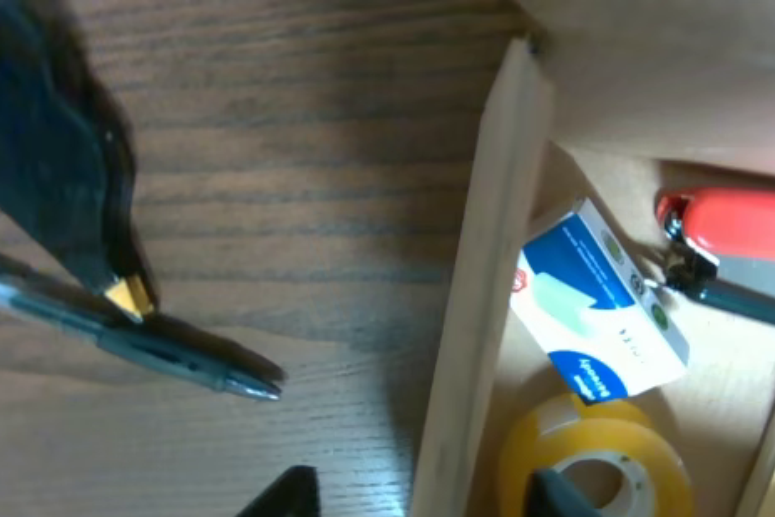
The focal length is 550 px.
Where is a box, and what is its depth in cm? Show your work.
Location: (586, 307)
Edges: (542, 349), (644, 278)
Apparent span = sqrt((644 - 542)^2 + (349 - 278)^2) = 124 px
True span: about 3.3 cm
Distance = focal length * true span / apparent span = 550 * 3.3 / 124 = 14.6 cm
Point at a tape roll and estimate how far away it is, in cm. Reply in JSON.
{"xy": [571, 432], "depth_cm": 15.4}
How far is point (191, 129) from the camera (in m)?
0.158
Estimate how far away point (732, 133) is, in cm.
13.4
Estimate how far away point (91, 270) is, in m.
0.157
